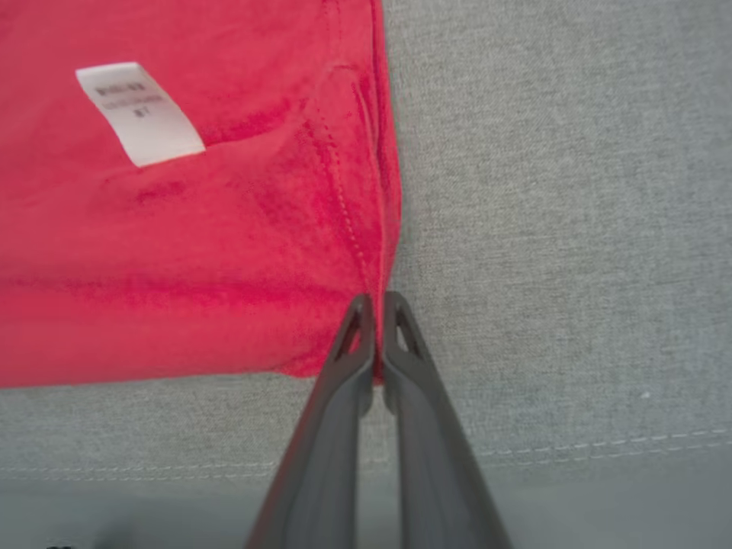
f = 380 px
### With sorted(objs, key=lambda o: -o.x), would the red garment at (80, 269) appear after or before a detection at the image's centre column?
After

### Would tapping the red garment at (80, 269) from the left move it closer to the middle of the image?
Yes

